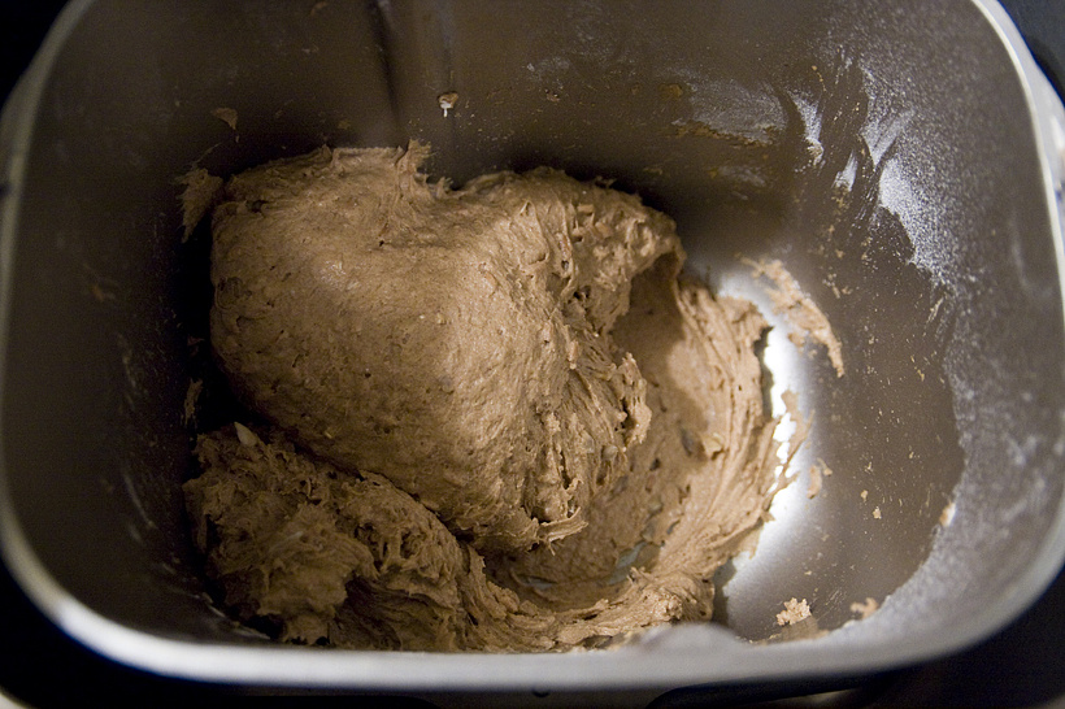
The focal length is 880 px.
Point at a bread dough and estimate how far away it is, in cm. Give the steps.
Location: (472, 409)
Edges: (212, 342), (773, 487)
Apparent span = sqrt((773 - 212)^2 + (487 - 342)^2) = 579 px
Actual span: about 13.0 cm
Depth = focal length * actual span / apparent span = 880 * 13.0 / 579 = 19.8 cm
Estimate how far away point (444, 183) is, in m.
0.222
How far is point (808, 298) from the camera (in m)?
0.240
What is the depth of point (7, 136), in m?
0.146
